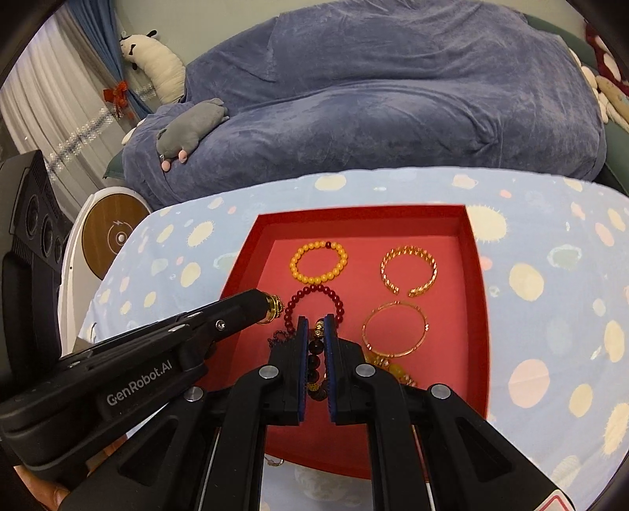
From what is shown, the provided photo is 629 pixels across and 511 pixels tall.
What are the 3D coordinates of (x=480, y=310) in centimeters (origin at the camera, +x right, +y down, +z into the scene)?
(12.8, 3.5, 15.5)

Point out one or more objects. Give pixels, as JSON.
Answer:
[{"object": "dark bead bracelet", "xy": [315, 364]}, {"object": "small gold ring", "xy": [272, 309]}]

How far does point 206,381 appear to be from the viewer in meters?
0.202

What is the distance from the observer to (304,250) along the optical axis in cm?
29.6

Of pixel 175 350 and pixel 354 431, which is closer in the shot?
pixel 175 350

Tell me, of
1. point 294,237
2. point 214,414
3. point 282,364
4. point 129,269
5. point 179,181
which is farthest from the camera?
point 179,181

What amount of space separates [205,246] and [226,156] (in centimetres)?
61.3

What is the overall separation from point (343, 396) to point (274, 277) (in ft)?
0.743

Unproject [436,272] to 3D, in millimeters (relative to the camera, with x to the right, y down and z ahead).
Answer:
(123, 8, 227)

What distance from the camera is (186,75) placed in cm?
106.4

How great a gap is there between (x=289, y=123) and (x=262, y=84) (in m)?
0.540

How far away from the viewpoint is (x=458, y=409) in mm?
54

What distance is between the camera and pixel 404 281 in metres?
0.234

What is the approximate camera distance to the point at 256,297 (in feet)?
0.447

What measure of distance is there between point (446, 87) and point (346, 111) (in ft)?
1.383

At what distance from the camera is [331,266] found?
0.893 feet

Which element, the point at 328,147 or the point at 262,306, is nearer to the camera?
the point at 262,306

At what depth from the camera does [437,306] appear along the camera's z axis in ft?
0.680
